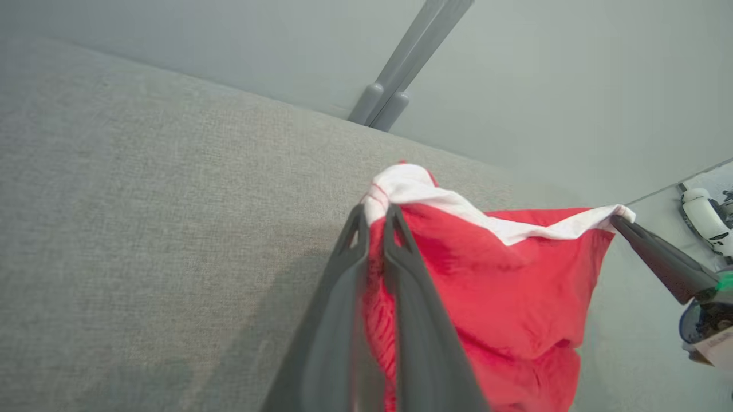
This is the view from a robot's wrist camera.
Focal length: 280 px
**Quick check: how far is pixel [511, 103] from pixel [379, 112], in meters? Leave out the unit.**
0.329

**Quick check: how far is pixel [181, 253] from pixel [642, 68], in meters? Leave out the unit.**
0.945

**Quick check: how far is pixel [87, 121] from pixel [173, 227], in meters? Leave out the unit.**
0.099

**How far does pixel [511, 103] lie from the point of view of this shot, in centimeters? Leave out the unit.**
69.1

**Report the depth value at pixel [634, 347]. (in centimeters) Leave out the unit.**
35.8

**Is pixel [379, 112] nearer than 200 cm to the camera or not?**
yep

